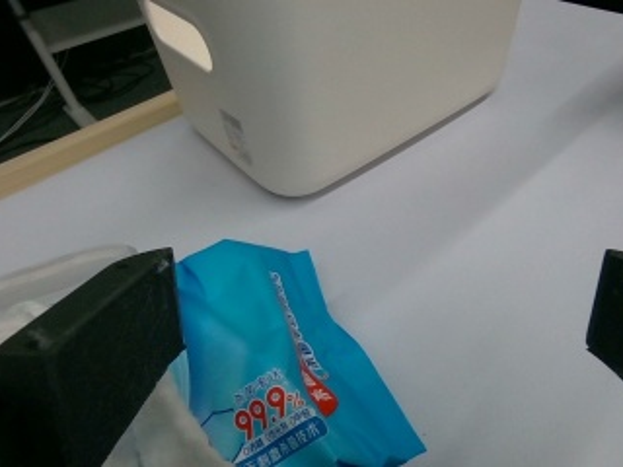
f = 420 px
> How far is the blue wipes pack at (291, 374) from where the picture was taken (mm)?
138 mm
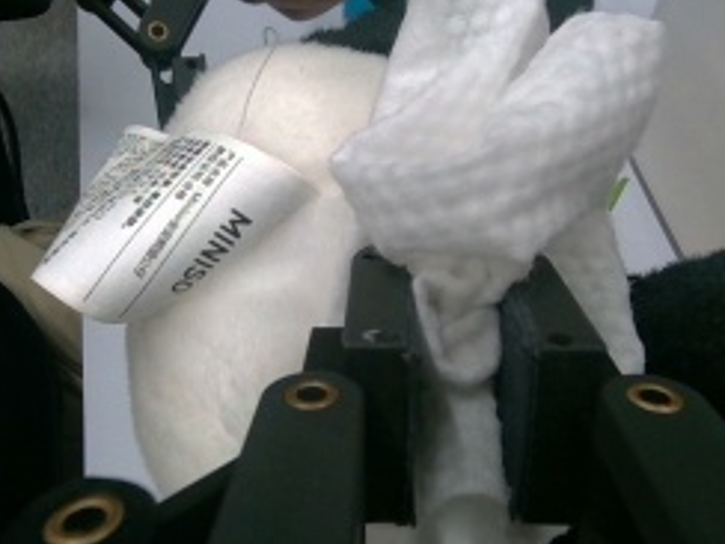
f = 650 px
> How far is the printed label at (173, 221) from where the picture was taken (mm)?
110 mm
